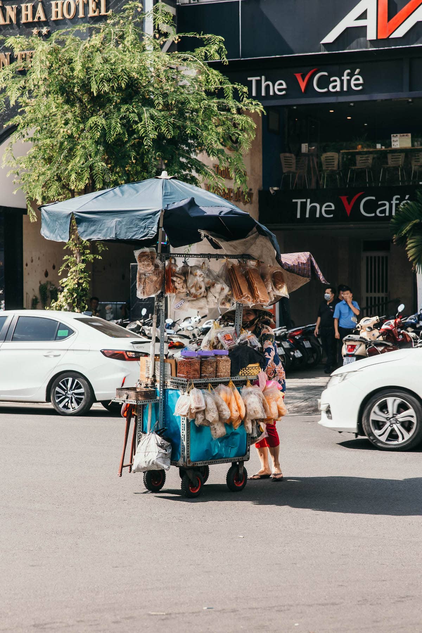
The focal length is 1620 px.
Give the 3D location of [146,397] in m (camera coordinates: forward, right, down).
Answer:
(14.08, -0.56, 0.71)

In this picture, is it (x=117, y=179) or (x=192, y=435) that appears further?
(x=117, y=179)

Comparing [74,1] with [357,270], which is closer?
[74,1]

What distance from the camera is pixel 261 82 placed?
3702 cm

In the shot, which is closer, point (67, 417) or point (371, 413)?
point (371, 413)

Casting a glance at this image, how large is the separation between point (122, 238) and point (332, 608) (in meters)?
5.55

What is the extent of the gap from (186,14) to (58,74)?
10.9 metres

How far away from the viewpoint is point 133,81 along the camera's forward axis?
2718 centimetres

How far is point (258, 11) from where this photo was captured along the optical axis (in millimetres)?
36159

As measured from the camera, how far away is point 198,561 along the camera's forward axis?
34.2 feet

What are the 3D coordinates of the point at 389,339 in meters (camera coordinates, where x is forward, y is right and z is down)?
(29.83, 3.30, 0.43)

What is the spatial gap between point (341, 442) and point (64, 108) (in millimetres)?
9762

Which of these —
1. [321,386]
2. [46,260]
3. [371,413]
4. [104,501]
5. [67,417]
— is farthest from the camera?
[46,260]

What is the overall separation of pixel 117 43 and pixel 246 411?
654 inches

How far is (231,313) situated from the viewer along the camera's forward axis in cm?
1544

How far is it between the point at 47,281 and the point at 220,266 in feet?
20.4

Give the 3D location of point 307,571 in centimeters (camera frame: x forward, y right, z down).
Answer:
(1003, 60, 158)

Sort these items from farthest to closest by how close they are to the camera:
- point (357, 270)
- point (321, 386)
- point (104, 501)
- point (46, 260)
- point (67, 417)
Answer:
point (357, 270)
point (46, 260)
point (321, 386)
point (67, 417)
point (104, 501)

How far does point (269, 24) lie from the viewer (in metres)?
36.1

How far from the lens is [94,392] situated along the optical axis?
23926 mm

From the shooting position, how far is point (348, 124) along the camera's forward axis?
52696 mm

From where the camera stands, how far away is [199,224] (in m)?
13.7

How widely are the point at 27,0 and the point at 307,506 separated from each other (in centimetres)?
2618
